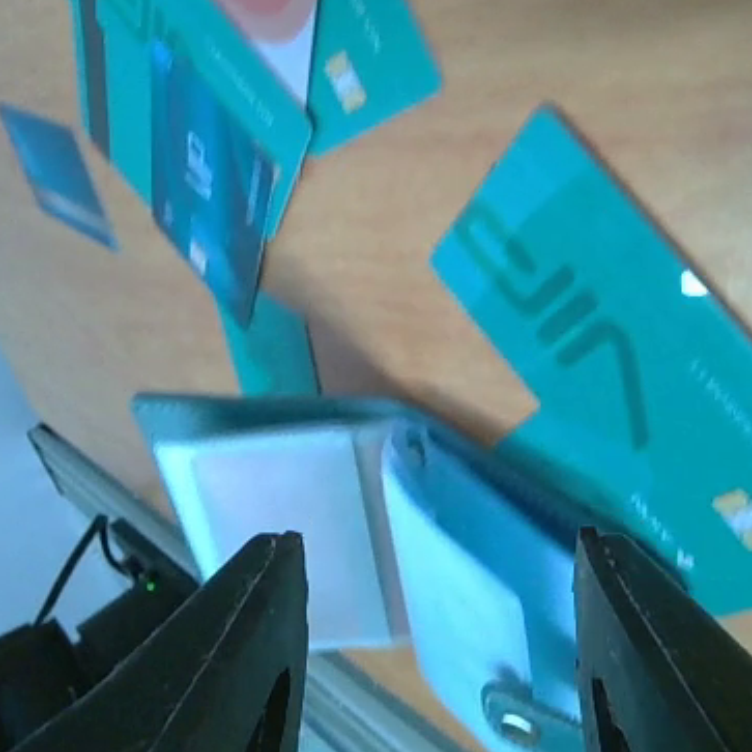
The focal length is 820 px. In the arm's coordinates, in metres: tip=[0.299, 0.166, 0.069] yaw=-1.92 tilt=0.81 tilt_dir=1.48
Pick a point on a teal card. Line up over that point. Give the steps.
Teal card: at (670, 421)
Where the gripper would land: (713, 339)
Error right in the picture: about -0.005 m
Error up in the picture: about -0.022 m
Picture right, in the arm's axes = (cos(yaw), sin(yaw)) = (cos(-1.92), sin(-1.92)) = (-0.342, -0.940)
Picture up, in the arm's axes = (-sin(yaw), cos(yaw)) = (0.940, -0.342)
Move = error right * picture right + error up * picture up = -0.005 * (-0.342, -0.940) + (-0.022) * (0.940, -0.342) = (-0.019, 0.012) m
Goal = tip + move = (0.299, 0.166) + (-0.019, 0.012) = (0.280, 0.178) m
Distance to move = sqrt((-0.019)^2 + 0.012^2) = 0.022 m
Lined up before moving (within 0.02 m)? 0.022 >= 0.02, so no
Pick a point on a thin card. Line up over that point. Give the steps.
Thin card: at (214, 177)
Where the gripper would land: (713, 339)
Error right in the picture: about -0.150 m
Error up in the picture: about -0.028 m (measured parallel to the ground, though from here the point appears above the landing spot)
Picture right, in the arm's axes = (cos(yaw), sin(yaw)) = (cos(-1.92), sin(-1.92)) = (-0.342, -0.940)
Picture up, in the arm's axes = (-sin(yaw), cos(yaw)) = (0.940, -0.342)
Move = error right * picture right + error up * picture up = -0.150 * (-0.342, -0.940) + (-0.028) * (0.940, -0.342) = (0.025, 0.151) m
Goal = tip + move = (0.299, 0.166) + (0.025, 0.151) = (0.324, 0.317) m
Distance to move = sqrt(0.025^2 + 0.151^2) = 0.153 m
Lined up before moving (within 0.02 m)? 0.153 >= 0.02, so no
